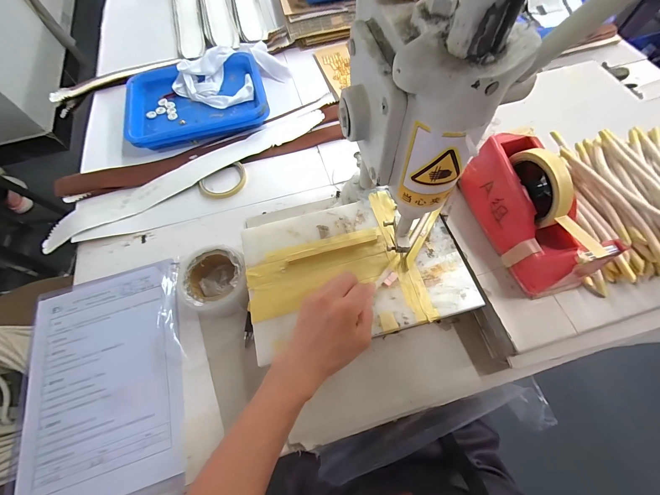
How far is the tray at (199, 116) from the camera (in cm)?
62.4
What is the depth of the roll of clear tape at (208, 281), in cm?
44.0
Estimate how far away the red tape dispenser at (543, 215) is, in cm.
36.3
